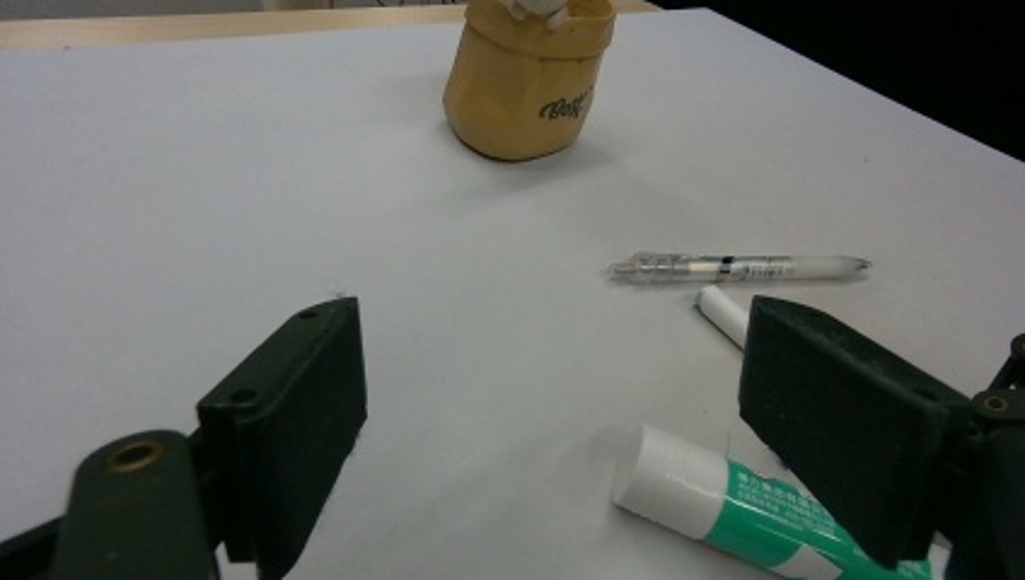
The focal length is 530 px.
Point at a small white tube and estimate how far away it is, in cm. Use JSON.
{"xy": [728, 315], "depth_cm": 22.2}
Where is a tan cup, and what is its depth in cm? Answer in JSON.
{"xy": [525, 68], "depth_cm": 25.5}
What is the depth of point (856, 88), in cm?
50.1
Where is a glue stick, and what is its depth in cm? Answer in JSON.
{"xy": [692, 489], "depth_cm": 14.8}
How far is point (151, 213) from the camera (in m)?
0.217
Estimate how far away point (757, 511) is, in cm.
14.6
